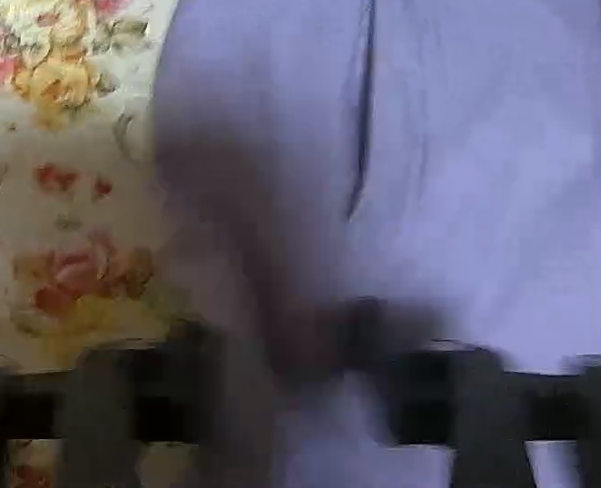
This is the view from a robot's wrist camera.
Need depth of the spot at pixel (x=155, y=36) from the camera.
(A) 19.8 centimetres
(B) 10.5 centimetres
A

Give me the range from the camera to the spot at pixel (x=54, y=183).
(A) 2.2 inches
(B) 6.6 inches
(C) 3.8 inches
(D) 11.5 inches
B

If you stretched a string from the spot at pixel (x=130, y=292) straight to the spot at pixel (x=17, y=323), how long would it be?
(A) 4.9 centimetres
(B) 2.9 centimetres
B

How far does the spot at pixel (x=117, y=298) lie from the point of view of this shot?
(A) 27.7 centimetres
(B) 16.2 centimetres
B

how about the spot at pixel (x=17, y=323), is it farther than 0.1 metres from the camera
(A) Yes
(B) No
A

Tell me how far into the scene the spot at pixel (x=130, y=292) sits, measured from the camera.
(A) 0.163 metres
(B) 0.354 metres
A

